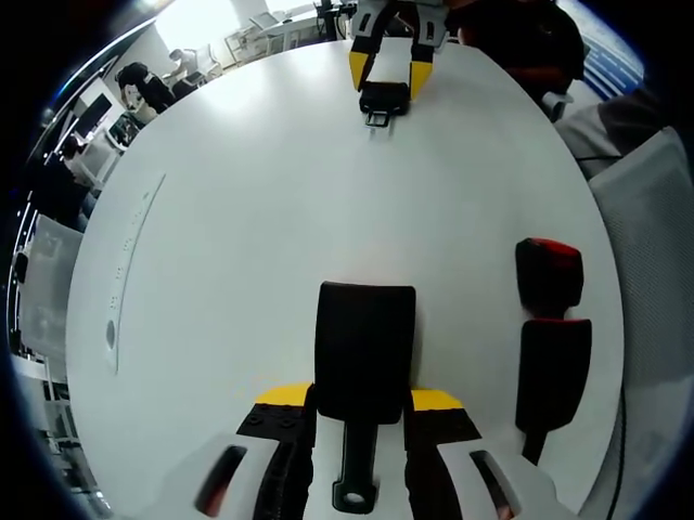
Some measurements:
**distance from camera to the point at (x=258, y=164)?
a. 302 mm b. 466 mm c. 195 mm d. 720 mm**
c

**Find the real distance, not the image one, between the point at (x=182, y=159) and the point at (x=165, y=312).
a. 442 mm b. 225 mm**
b

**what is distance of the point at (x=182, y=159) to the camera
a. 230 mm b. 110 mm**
a

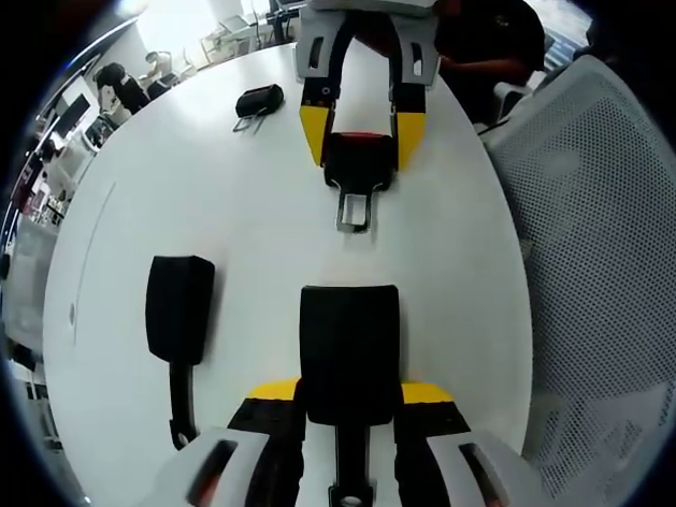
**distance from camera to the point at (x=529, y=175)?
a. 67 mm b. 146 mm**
b

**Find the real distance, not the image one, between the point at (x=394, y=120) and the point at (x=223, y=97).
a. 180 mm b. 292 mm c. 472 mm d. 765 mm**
b

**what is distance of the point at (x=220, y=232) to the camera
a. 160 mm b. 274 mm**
a

